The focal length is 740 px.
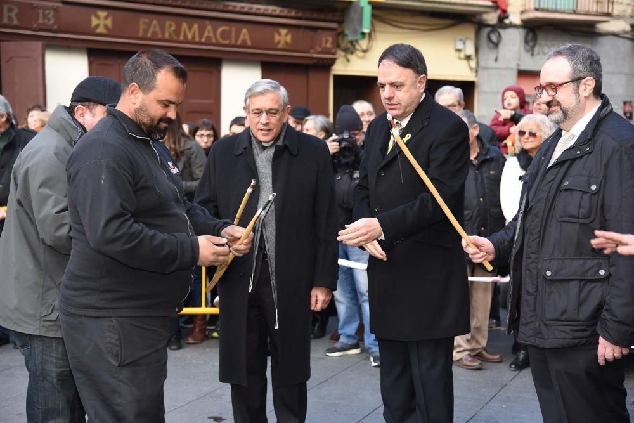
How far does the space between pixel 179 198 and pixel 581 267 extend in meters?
1.81

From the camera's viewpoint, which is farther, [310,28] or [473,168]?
[310,28]

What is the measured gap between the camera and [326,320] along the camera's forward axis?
751 centimetres

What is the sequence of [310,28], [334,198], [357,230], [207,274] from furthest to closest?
1. [310,28]
2. [207,274]
3. [334,198]
4. [357,230]

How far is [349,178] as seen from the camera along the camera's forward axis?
6805 millimetres

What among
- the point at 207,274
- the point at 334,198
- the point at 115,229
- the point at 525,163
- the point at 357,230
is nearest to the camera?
the point at 115,229

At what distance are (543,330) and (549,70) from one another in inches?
45.7

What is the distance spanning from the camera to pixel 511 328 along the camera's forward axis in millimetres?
3545

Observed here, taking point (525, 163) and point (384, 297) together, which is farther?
point (525, 163)

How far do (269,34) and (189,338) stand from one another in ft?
27.8

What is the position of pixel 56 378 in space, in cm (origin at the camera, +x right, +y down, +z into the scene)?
(-129, 83, 365)

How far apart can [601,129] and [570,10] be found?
14995 mm

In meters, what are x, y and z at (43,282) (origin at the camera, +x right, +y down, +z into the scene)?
(-1.35, 0.35, 3.62)

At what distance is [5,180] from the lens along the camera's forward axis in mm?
7270

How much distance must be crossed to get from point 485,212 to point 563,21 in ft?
39.1

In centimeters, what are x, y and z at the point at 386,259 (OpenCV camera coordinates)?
(36, 25, 385)

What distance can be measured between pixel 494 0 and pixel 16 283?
14.3 m

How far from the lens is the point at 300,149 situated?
4238 millimetres

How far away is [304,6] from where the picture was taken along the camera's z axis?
14391mm

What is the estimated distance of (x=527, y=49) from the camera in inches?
656

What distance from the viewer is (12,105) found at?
1180 centimetres

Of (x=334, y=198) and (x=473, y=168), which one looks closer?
(x=334, y=198)

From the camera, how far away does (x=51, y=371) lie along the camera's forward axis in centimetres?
364
